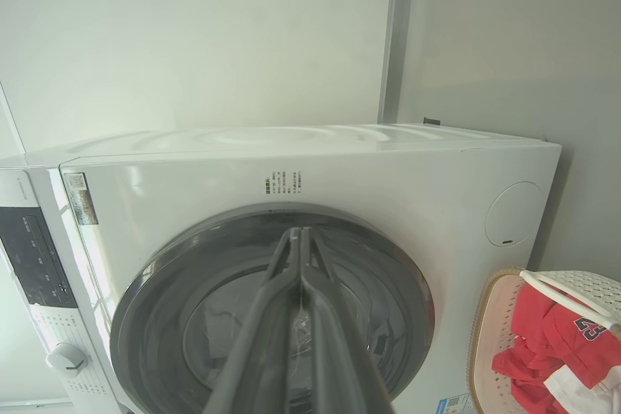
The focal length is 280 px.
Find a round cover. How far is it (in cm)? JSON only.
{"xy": [514, 214], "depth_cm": 45.3}
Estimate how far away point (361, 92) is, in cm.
91.7
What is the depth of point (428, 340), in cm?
48.0
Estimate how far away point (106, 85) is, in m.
0.791
